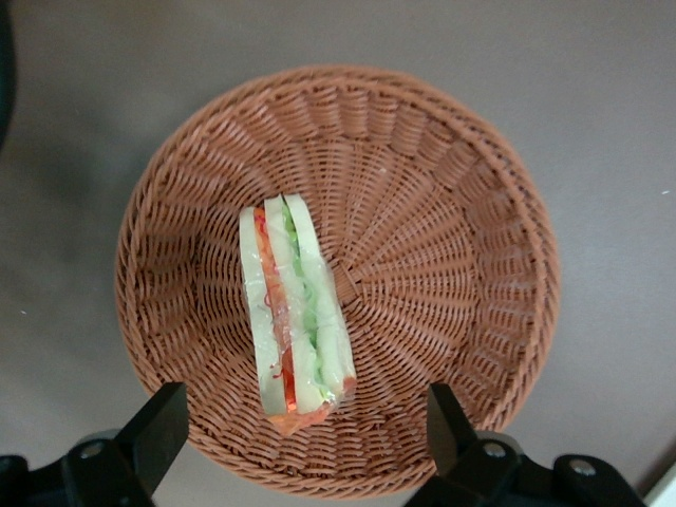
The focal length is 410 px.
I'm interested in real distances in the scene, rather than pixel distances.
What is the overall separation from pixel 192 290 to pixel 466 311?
0.21 m

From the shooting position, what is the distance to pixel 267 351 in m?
0.22

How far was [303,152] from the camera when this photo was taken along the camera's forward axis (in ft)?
0.98

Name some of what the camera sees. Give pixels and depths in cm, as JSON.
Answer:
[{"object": "sandwich", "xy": [295, 316], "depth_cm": 23.2}]

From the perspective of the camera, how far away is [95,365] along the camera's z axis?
0.34 meters

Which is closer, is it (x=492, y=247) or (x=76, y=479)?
(x=76, y=479)

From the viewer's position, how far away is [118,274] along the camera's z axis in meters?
0.28

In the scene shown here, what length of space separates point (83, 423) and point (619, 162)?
1.575 ft

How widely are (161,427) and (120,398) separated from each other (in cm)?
26.4

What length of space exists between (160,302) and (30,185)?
0.15m

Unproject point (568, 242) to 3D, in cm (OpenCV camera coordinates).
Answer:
(17.4, -1.3, 31.1)

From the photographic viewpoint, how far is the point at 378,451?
0.30 m

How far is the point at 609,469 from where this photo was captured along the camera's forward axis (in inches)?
3.77

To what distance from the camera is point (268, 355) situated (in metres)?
0.22

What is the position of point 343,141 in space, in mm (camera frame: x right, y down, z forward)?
(2, -86, 297)

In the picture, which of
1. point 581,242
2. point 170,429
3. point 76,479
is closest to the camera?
point 76,479

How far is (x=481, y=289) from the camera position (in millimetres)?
302

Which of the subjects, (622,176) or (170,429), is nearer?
(170,429)
